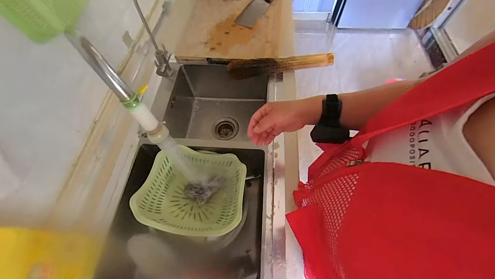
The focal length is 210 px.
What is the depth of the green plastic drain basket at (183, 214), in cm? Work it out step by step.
Opposite edges: (131, 197), (243, 197)
Real span across the line of sight ≈ 28.8 cm
Apparent span = 243 - 131 = 112 px
Distance from the camera = focal length × real span / apparent span = 210 × 28.8 / 112 = 54.0 cm
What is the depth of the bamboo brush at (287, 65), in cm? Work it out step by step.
Opposite edges: (227, 70), (334, 62)
Real span across the line of sight ≈ 37.3 cm
Apparent span = √((334 - 227)² + (70 - 62)²) = 107 px
Distance from the camera = focal length × real span / apparent span = 210 × 37.3 / 107 = 73.2 cm
